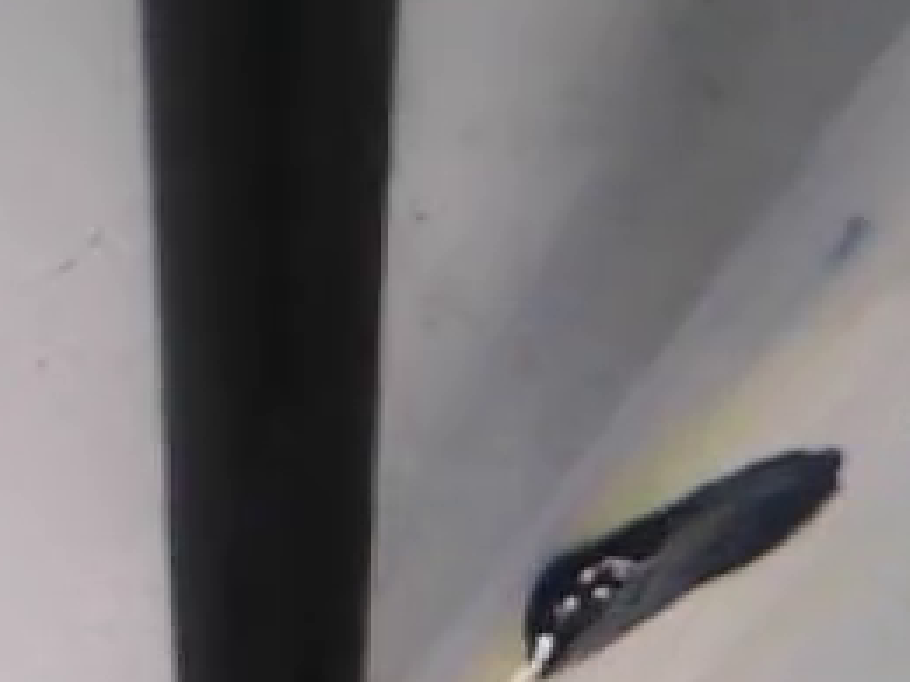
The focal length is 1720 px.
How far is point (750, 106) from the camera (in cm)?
10.6
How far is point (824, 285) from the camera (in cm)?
11.0
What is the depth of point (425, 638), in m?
0.14
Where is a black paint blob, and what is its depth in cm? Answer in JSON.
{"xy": [610, 585], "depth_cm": 12.0}
